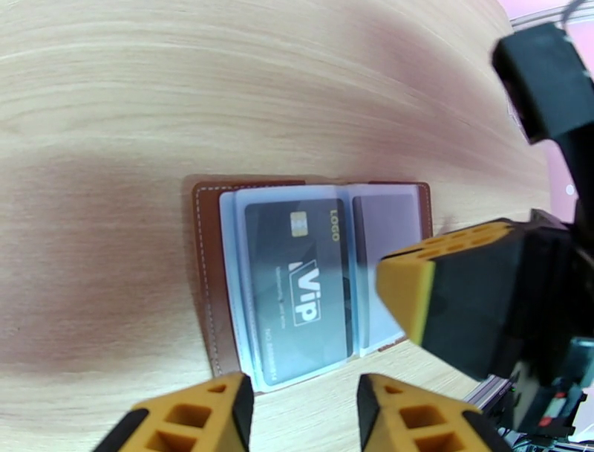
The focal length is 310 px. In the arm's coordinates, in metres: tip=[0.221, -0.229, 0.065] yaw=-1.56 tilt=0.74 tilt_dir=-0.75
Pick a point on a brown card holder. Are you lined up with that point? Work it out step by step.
Brown card holder: pixel (213, 308)
Where the gripper would land if lowered vertically: (244, 343)
Offset right in the image ~ -0.011 m
Offset up in the image ~ 0.015 m
Image right, in the arm's axes = (cos(yaw), sin(yaw)) = (cos(-1.56), sin(-1.56)) = (0.011, -1.000)
Image up, in the arm's axes = (-sin(yaw), cos(yaw)) = (1.000, 0.011)
Move = offset right * image right + offset up * image up = -0.011 * (0.011, -1.000) + 0.015 * (1.000, 0.011) = (0.015, 0.011) m
New position = tip + move = (0.221, -0.229) + (0.015, 0.011) = (0.236, -0.218) m
Length of the move = sqrt(0.015**2 + 0.011**2) = 0.019 m
Lined up (within 0.02 m)? 0.019 < 0.02, so yes
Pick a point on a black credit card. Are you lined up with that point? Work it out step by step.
Black credit card: pixel (295, 237)
Where the gripper would land if lowered vertically: (244, 343)
Offset right in the image ~ 0.025 m
Offset up in the image ~ 0.048 m
Image right, in the arm's axes = (cos(yaw), sin(yaw)) = (cos(-1.56), sin(-1.56)) = (0.011, -1.000)
Image up, in the arm's axes = (-sin(yaw), cos(yaw)) = (1.000, 0.011)
Move = offset right * image right + offset up * image up = 0.025 * (0.011, -1.000) + 0.048 * (1.000, 0.011) = (0.048, -0.024) m
New position = tip + move = (0.221, -0.229) + (0.048, -0.024) = (0.269, -0.253) m
Length of the move = sqrt(0.048**2 + (-0.024)**2) = 0.054 m
Lined up (within 0.02 m)? 0.054 >= 0.02, so no
